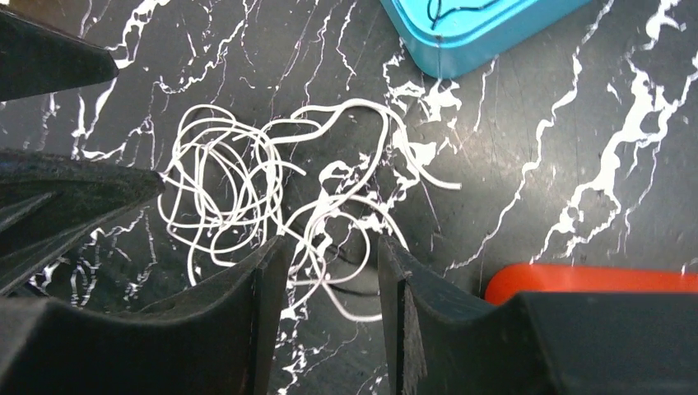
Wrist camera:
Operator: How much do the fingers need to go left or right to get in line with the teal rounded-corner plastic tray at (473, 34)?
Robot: right: 2.5 inches
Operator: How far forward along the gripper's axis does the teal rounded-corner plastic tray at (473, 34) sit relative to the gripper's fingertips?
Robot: 2.8 inches
